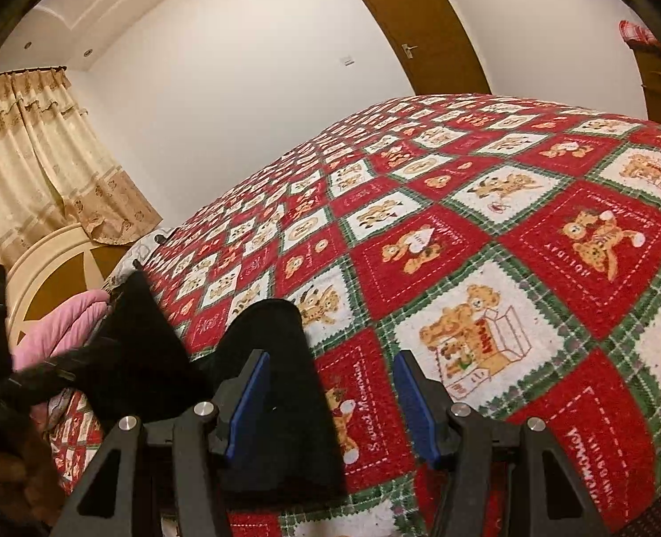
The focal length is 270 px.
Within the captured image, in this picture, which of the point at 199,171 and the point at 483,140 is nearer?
the point at 483,140

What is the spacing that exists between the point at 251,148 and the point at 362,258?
2.33 metres

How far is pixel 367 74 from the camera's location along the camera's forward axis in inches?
77.40

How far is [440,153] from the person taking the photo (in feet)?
1.20

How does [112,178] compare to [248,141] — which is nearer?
[112,178]

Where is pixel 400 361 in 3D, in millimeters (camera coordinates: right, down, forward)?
(29, 38, 105)

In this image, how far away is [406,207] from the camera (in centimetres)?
26.6

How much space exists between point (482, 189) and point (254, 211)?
0.61 meters

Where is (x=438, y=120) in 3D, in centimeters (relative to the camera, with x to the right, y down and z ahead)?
(25.1, -35.0, 53.8)

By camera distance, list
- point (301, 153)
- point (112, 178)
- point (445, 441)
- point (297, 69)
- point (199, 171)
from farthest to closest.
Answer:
point (199, 171) > point (297, 69) > point (112, 178) > point (301, 153) > point (445, 441)

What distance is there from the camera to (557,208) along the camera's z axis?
0.13m

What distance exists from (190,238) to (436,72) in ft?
8.39

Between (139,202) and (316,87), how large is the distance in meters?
1.72

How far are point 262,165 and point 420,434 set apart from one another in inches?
98.16

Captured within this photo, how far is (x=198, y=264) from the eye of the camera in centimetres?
59.1

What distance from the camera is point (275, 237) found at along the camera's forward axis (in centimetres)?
45.1

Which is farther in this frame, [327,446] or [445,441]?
[327,446]

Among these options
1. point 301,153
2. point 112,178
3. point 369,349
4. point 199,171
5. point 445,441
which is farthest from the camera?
point 199,171

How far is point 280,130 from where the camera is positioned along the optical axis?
2144 mm

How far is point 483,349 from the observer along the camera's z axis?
10.9cm

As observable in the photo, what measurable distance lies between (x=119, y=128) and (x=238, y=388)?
117.81 inches

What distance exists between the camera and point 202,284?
0.47 m

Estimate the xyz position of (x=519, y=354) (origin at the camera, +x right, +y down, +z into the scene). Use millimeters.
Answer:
(82, 36, 92)
